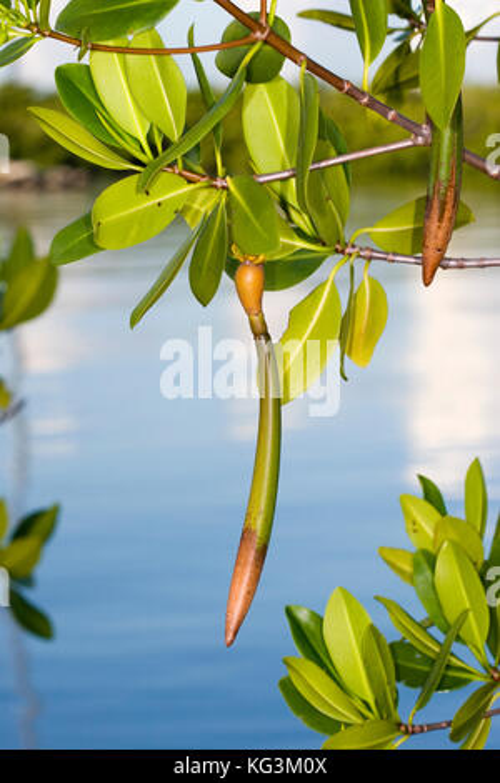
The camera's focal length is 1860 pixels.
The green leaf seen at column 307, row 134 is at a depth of 128.2 cm.
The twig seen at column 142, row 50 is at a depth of 132.1 cm.
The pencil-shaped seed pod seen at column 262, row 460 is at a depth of 123.8 cm.
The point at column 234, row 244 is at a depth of 137.2 cm.
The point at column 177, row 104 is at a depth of 141.2 cm.
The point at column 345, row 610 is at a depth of 172.1 cm.
